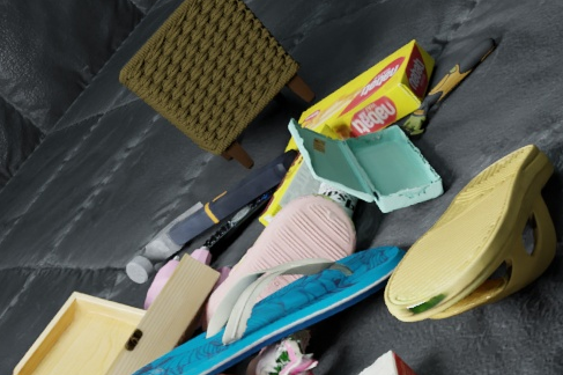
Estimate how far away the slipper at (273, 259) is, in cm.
110.0
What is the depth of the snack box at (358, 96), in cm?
130.2
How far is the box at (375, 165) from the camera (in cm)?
110.6
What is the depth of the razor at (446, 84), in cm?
118.3
